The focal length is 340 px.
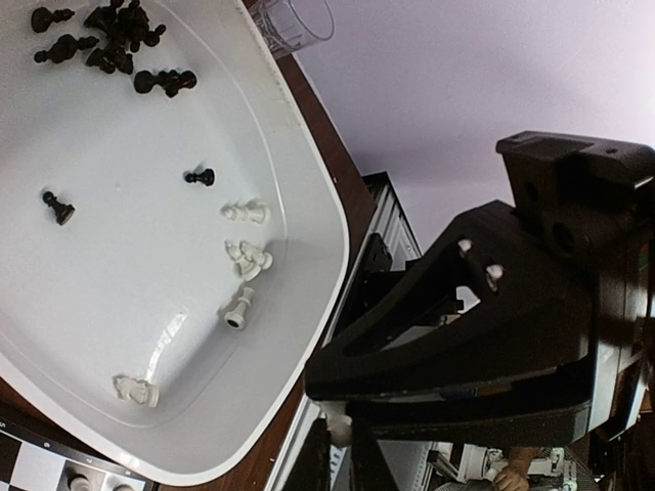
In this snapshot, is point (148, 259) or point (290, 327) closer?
point (148, 259)

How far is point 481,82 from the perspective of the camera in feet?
1.354

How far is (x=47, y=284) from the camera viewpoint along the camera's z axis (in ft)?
0.549

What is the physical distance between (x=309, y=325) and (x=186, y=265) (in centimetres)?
11.3

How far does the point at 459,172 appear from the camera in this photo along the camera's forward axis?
54.2 cm

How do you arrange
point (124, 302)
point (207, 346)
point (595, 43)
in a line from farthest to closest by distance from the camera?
point (595, 43) → point (207, 346) → point (124, 302)

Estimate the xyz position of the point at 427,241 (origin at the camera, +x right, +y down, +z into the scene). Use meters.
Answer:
(0.186, -0.028, 0.688)

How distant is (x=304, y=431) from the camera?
1.199 ft

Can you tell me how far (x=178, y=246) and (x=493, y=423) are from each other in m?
0.252

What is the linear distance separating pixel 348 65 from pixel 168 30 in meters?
0.284

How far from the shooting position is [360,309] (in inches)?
18.70

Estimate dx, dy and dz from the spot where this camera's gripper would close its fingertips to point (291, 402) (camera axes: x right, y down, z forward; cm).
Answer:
(-5.1, 10.9, 26.2)

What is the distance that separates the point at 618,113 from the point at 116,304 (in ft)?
2.081

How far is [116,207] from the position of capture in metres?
0.214

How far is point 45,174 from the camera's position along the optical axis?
168mm

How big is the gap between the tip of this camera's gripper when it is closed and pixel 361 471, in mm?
29

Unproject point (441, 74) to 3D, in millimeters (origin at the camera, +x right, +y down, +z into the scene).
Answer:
(148, -255, 424)

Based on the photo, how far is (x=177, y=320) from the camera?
251 mm

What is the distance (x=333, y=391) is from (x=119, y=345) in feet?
0.635

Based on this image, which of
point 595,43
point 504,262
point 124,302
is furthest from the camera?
point 595,43

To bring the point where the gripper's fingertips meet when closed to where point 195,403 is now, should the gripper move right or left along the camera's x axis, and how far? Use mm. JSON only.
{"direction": "left", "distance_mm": 110}

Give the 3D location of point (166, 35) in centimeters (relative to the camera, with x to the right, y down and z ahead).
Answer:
(-15.1, -19.6, 23.8)

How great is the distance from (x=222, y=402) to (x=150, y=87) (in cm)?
25.3

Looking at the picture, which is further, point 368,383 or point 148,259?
point 148,259

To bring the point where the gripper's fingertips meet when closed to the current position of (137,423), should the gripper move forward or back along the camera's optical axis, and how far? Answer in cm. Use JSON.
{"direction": "forward", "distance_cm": 10.1}

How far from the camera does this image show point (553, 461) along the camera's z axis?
68.0 centimetres

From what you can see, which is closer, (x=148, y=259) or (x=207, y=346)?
(x=148, y=259)
